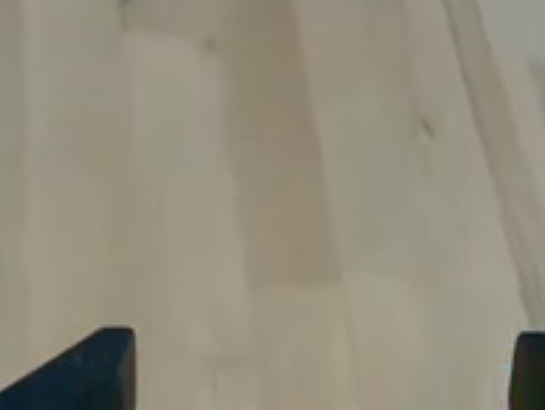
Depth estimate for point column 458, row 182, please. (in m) Approximately 0.470 meters.
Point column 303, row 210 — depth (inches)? Approximately 16.9 inches.
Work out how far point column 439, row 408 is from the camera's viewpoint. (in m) Approximately 0.407 meters.
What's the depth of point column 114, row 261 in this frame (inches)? Approximately 15.1 inches.
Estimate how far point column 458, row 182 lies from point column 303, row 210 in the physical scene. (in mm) Approximately 91 millimeters.
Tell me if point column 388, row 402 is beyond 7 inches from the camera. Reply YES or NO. YES.
